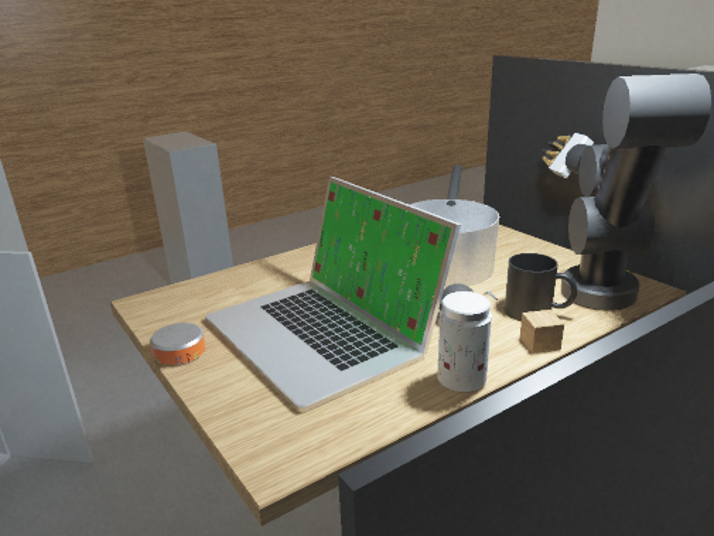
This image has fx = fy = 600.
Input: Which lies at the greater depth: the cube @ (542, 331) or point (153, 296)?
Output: Point (153, 296)
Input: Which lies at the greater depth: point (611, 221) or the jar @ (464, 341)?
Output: Point (611, 221)
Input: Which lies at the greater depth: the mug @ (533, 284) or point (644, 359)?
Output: The mug @ (533, 284)
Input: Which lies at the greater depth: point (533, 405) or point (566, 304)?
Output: Point (566, 304)
